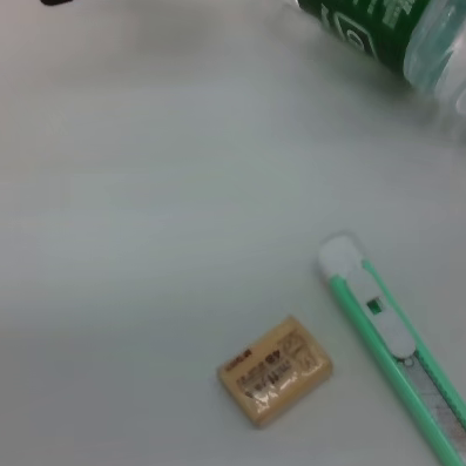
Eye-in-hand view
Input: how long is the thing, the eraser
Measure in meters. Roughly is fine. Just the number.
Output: 0.03
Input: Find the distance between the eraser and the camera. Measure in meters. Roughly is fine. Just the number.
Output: 0.23
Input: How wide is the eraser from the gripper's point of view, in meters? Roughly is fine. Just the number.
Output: 0.02
